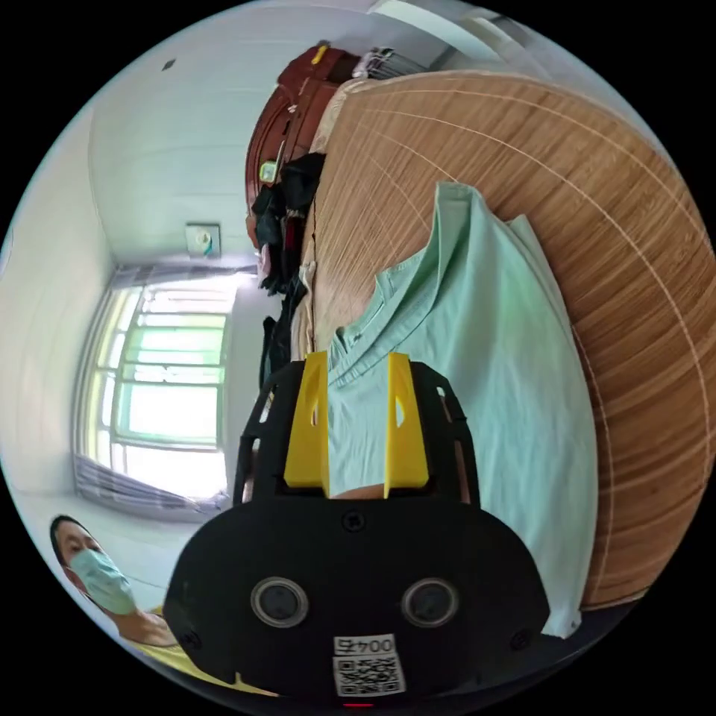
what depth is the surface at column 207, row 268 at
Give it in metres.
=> About 2.19 m
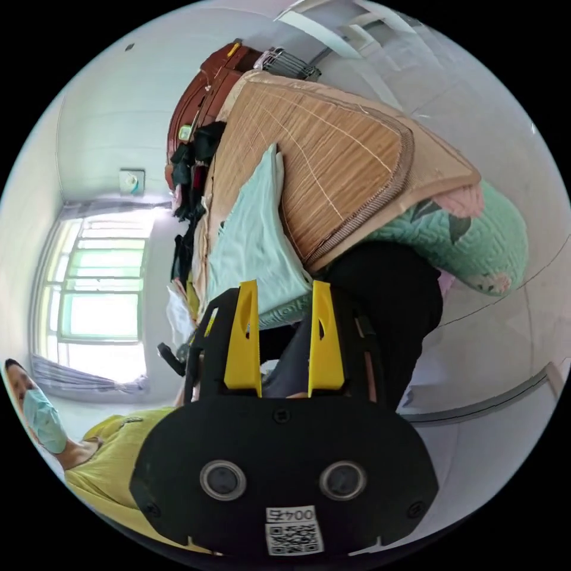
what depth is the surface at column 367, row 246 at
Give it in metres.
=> About 0.17 m
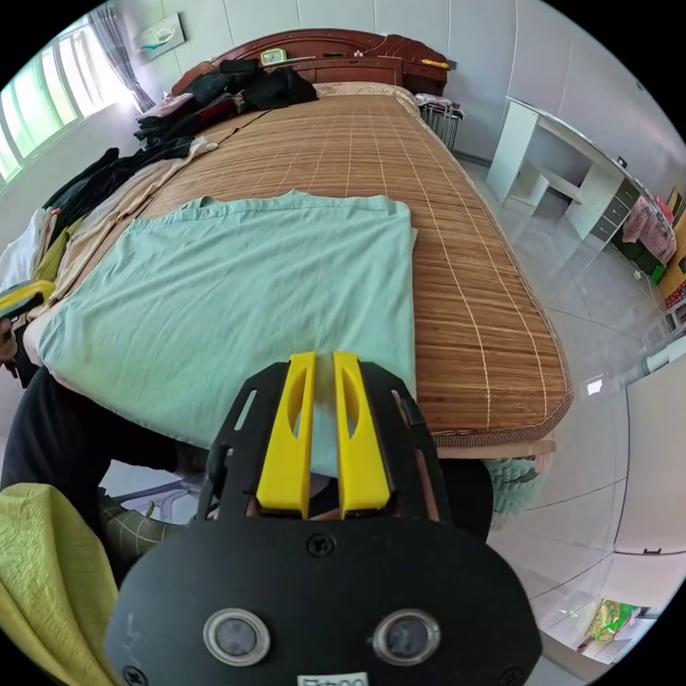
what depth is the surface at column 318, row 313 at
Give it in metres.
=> About 0.21 m
